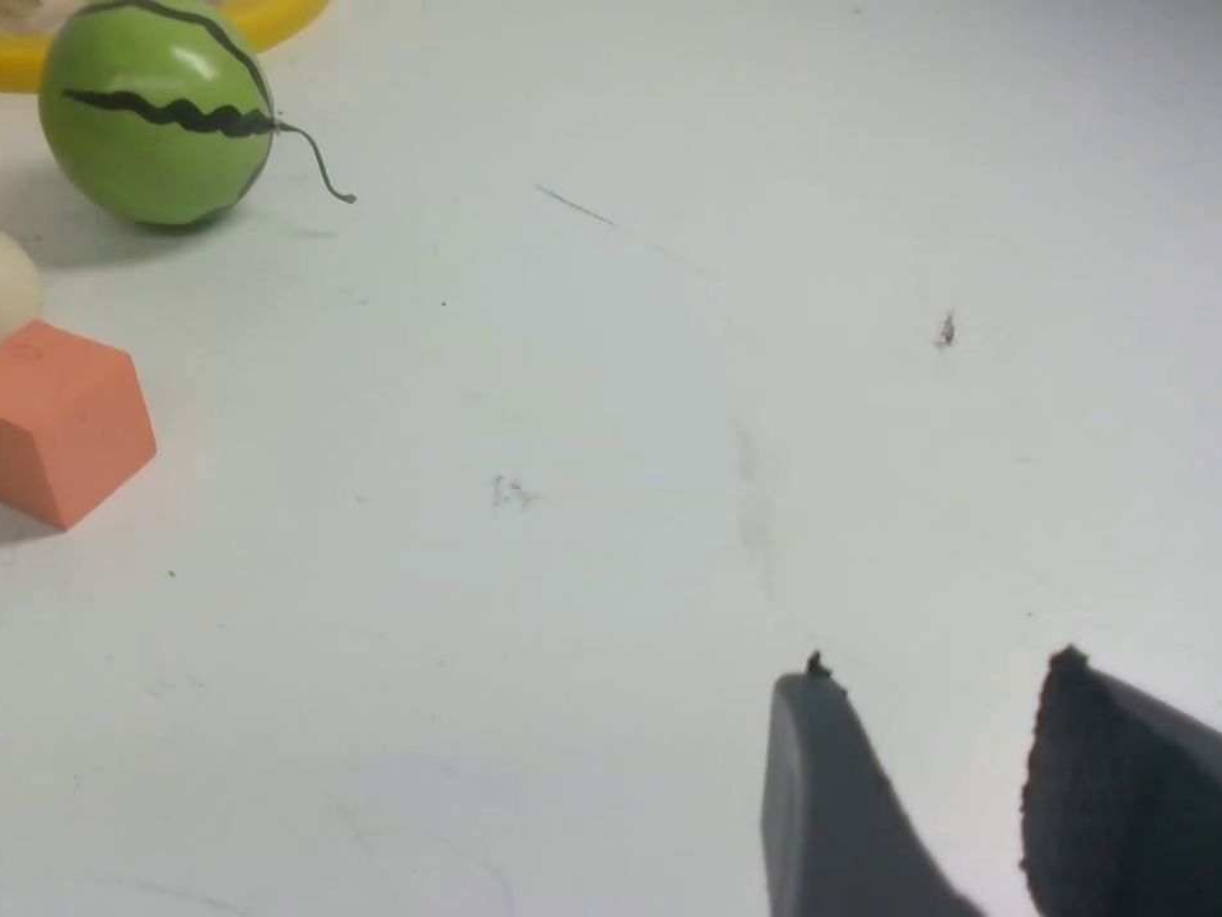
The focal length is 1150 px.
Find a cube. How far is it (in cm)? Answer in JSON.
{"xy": [45, 412], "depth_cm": 28.2}
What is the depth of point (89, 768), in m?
0.247
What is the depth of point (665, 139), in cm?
44.3
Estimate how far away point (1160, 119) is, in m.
0.439
